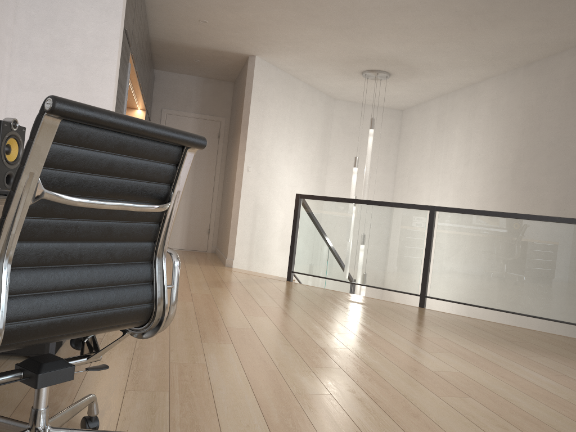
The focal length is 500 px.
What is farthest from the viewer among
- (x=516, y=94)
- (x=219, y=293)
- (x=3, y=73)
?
(x=516, y=94)

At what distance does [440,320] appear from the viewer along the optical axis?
4.33 m

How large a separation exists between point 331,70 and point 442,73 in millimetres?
1423

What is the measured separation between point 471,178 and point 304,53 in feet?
8.60

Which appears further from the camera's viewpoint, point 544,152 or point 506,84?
point 506,84

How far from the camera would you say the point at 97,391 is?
79.4 inches

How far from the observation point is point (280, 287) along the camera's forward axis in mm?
5197

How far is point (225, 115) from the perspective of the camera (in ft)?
25.7

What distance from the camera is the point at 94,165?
116 cm

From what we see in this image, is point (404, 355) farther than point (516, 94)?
No

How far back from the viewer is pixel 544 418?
7.42 feet

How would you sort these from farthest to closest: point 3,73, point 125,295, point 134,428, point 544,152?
point 544,152, point 3,73, point 134,428, point 125,295

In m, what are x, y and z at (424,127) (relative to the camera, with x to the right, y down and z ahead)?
(2.10, -1.36, 7.70)

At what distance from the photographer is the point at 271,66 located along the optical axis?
21.7ft

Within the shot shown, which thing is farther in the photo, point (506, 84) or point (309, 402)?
point (506, 84)

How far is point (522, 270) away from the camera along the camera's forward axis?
4.44 m

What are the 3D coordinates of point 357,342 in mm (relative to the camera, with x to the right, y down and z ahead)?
(454, 826, 3263)

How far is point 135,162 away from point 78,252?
0.26m

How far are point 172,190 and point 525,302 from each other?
3.97 meters

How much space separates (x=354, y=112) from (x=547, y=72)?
3.48 meters

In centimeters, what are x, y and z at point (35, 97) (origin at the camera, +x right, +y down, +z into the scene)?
(-153, -72, 301)

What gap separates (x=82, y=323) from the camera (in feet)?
4.05

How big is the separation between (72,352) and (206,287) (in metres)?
2.25
